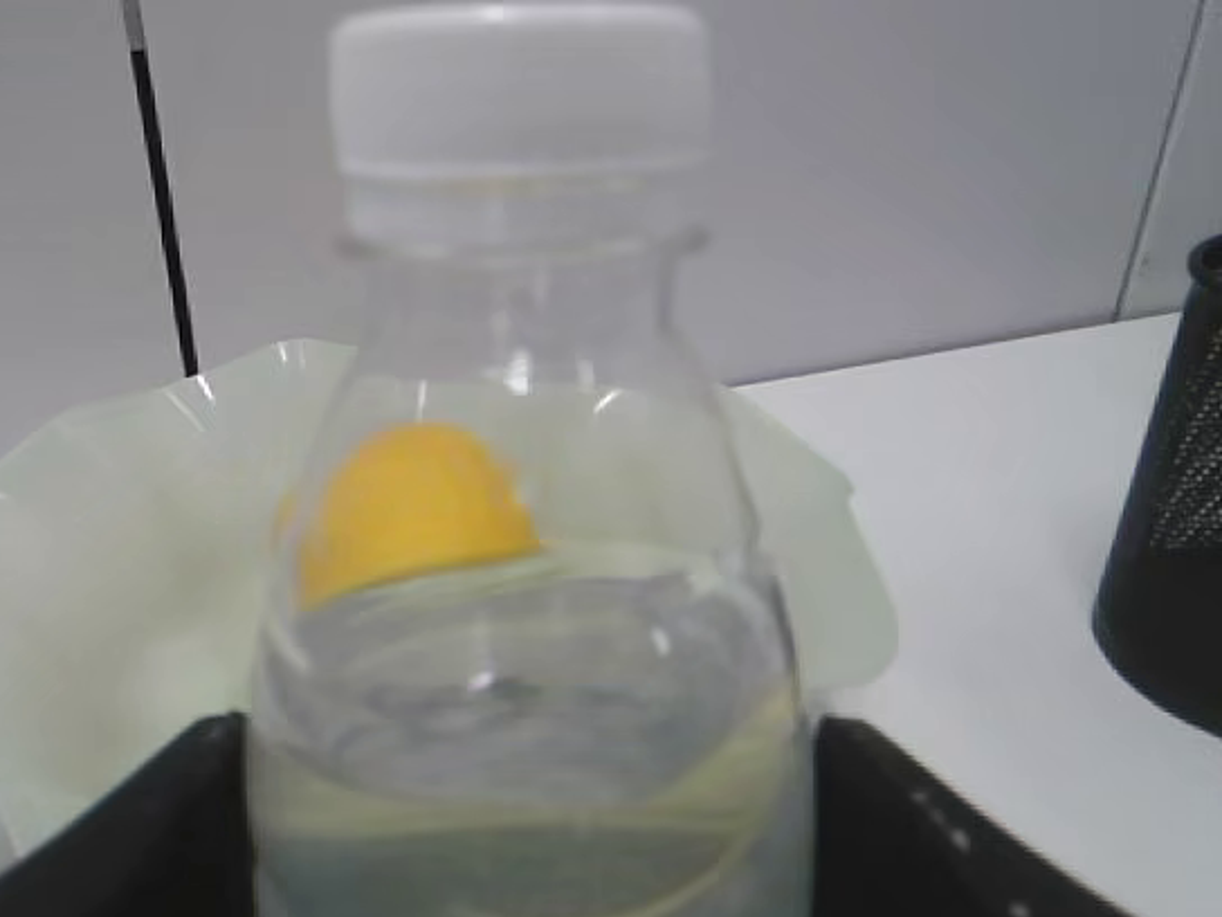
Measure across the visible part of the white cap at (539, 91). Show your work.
Actual size ≈ 12.4 cm
Edges: (334, 108), (708, 78)
Size in the image = √((708 − 334)² + (108 − 78)²) = 375 px
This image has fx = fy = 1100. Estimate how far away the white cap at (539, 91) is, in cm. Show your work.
Distance from the camera = focal length × actual size ÷ size in the image = 1100 × 12.4 ÷ 375 = 36.4 cm
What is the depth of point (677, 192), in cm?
38.2
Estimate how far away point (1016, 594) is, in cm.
30.9
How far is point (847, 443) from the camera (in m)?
0.385
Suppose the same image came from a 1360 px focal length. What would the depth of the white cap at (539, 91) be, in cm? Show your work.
Distance from the camera = focal length × actual size ÷ size in the image = 1360 × 12.4 ÷ 375 = 45.0 cm
